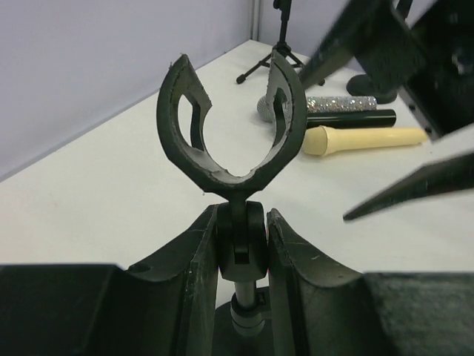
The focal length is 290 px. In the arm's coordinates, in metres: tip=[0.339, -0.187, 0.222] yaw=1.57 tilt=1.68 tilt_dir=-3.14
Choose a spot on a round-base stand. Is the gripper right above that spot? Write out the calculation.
Round-base stand: at (229, 343)
Going straight down, the gripper lands at: (243, 338)
Gap right in the picture ~ -0.013 m
Gap up in the picture ~ -0.004 m
Picture right, in the arm's axes = (cos(yaw), sin(yaw)) = (cos(1.57), sin(1.57)) = (0.001, 1.000)
Picture up, in the arm's axes = (-sin(yaw), cos(yaw)) = (-1.000, 0.001)
Move = gap right * picture right + gap up * picture up = -0.013 * (0.001, 1.000) + (-0.004) * (-1.000, 0.001) = (0.004, -0.013) m
Goal = tip + move = (0.339, -0.187) + (0.004, -0.013) = (0.343, -0.200) m
Distance to move = sqrt(0.004**2 + (-0.013)**2) = 0.014 m
Lined up (within 0.02 m)? 0.014 < 0.02, so yes
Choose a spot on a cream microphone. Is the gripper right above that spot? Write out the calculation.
Cream microphone: at (323, 140)
Going straight down, the gripper lands at: (243, 338)
Gap right in the picture ~ 0.126 m
Gap up in the picture ~ 0.283 m
Picture right, in the arm's axes = (cos(yaw), sin(yaw)) = (cos(1.57), sin(1.57)) = (0.001, 1.000)
Picture up, in the arm's axes = (-sin(yaw), cos(yaw)) = (-1.000, 0.001)
Move = gap right * picture right + gap up * picture up = 0.126 * (0.001, 1.000) + 0.283 * (-1.000, 0.001) = (-0.283, 0.126) m
Goal = tip + move = (0.339, -0.187) + (-0.283, 0.126) = (0.056, -0.061) m
Distance to move = sqrt((-0.283)**2 + 0.126**2) = 0.310 m
Lined up (within 0.02 m)? 0.310 >= 0.02, so no
